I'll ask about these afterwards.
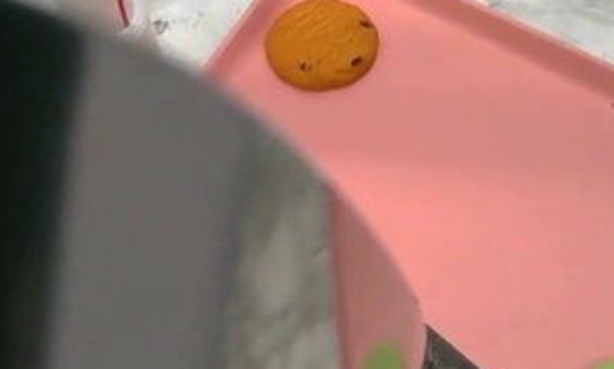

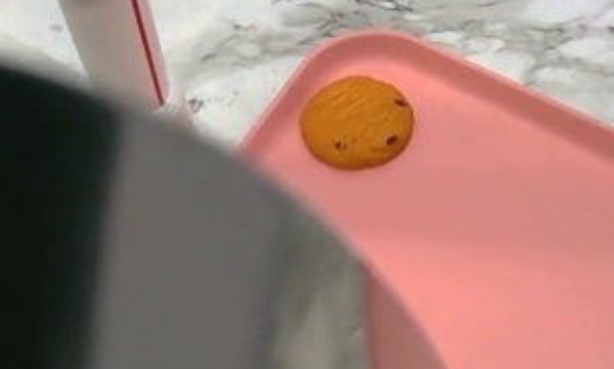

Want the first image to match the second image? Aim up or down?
Up.
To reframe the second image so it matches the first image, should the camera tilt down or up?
Down.
